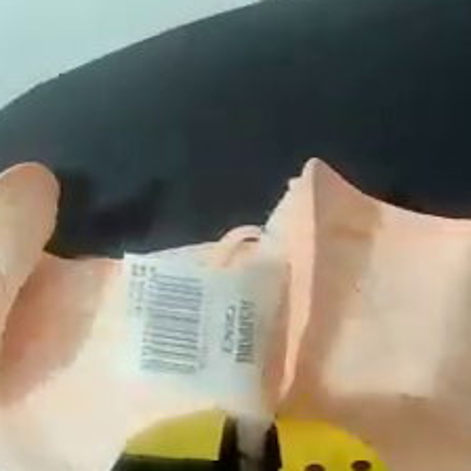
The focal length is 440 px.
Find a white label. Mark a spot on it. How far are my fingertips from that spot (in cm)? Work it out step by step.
Where the fingertips would meet: at (295, 387), depth ≈ 12.8 cm
White label: at (202, 318), depth ≈ 12.4 cm
Ahead = object depth - fingertip depth = 12.4 - 12.8 = -0.4 cm
Right of the fingertips ≈ -2.7 cm
Down from the fingertips ≈ -2.3 cm
Total distance = sqrt(ahead^2 + right^2 + down^2) = sqrt((-0.4)^2 + (-2.7)^2 + (-2.3)^2) = 3.6 cm
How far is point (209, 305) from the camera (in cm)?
12.5
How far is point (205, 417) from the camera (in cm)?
10.6
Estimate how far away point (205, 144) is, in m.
0.310
